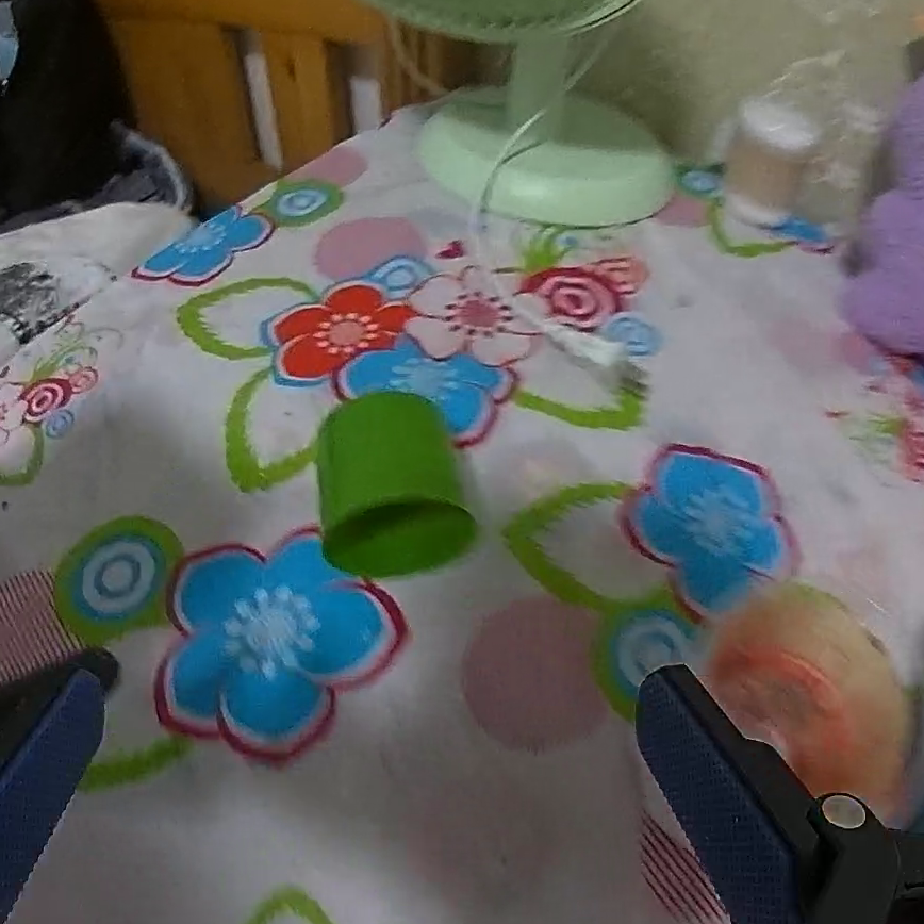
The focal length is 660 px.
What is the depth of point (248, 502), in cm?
25.8
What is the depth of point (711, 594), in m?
0.222
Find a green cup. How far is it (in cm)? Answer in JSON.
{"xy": [386, 438], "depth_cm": 21.2}
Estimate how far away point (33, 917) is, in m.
0.170
